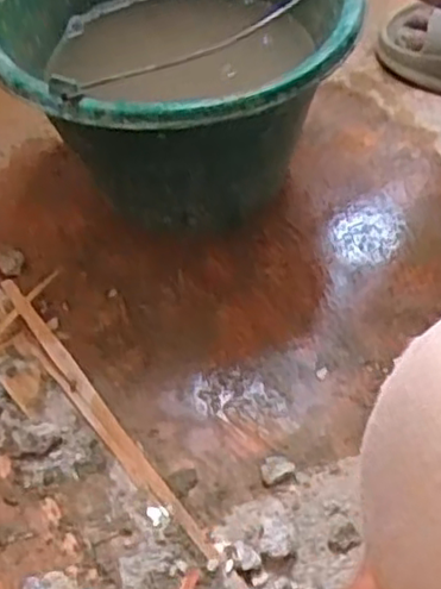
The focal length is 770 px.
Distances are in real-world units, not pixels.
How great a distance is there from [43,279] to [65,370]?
0.085 m

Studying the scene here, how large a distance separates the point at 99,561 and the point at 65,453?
77mm

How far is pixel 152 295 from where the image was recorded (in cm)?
60.3

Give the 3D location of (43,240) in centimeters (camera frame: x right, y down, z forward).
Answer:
(-14.4, -4.4, 63.4)

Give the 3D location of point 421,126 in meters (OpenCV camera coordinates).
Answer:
(0.184, -0.153, 0.692)

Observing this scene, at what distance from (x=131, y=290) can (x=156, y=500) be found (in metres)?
0.172

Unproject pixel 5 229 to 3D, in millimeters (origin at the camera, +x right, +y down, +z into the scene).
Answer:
(-177, -54, 641)

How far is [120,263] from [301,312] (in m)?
0.152

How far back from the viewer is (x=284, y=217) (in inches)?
24.96

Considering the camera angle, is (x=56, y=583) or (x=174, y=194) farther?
(x=174, y=194)

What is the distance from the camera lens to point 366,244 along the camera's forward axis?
24.10 inches

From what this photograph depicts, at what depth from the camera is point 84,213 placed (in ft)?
2.129

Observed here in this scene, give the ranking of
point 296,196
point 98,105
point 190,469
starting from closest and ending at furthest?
point 98,105 → point 190,469 → point 296,196

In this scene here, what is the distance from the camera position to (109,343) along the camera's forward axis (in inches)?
23.06

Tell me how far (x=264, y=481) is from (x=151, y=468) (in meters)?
0.076

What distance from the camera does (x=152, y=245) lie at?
622 millimetres

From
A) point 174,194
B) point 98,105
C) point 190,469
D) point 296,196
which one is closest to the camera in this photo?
point 98,105

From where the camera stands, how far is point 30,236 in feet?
2.084

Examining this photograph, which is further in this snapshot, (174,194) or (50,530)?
(174,194)

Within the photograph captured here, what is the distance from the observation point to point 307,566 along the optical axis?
0.481 m

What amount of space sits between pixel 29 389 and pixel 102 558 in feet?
0.444

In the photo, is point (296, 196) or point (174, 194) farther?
point (296, 196)

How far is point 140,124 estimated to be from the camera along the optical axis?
1.547ft
